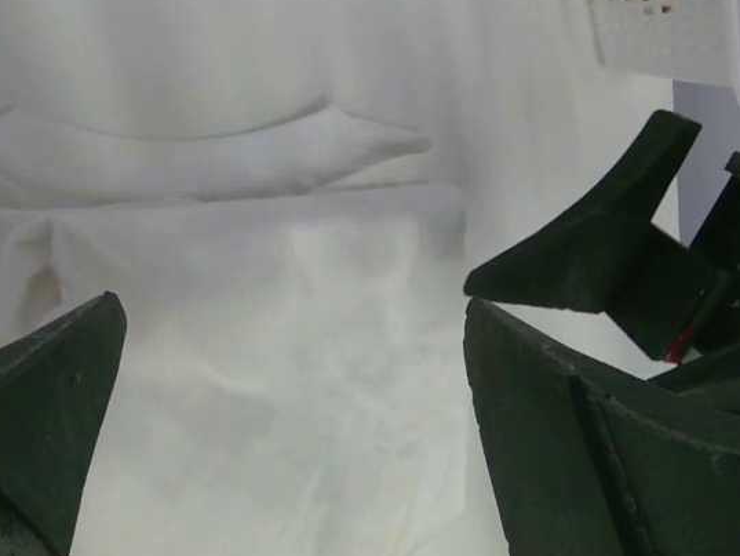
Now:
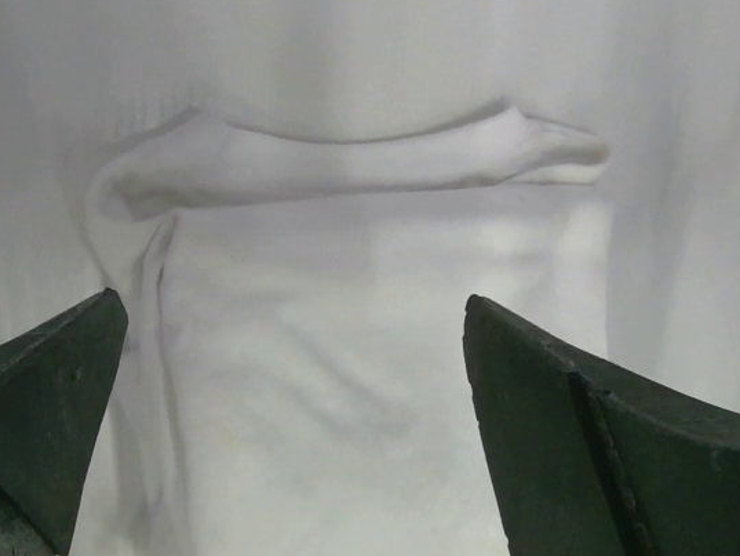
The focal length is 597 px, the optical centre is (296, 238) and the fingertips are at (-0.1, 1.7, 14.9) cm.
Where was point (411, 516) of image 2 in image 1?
[280, 515]
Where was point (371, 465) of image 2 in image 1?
[237, 465]
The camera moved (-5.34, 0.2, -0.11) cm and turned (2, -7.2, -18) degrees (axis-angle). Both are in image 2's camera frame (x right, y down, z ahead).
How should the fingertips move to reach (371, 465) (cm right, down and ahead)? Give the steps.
Same point in image 1: (237, 465)
Lens distortion: small
Without the rotation = (237, 465) rotated by (-2, 7.2, 18) degrees = (240, 468)
Parallax in x = 240 - 371 = -131 px
Pixels from centre = 240 - 296 = -56 px
Depth = (focal length * move right - pixels from centre * move ahead) / parallax = (597 * (-5.34) - (-56) * (-0.11)) / (-131) = (-3187.98 - 6.16) / (-131) = -3194.14 / (-131) = 24.4 cm
Right of the camera = (x - centre x) * depth / focal length = (371 - 296) * 24.4 / 597 = 3.1 cm
Down from the camera = (y - centre y) * depth / focal length = (465 - 238) * 24.4 / 597 = 9.3 cm
From the fingertips = (right, down, depth) - fingertips = (3.1, 9.3, 24.4) - (-0.1, 1.7, 14.9) = (3.2, 7.6, 9.5) cm
Between the fingers? no
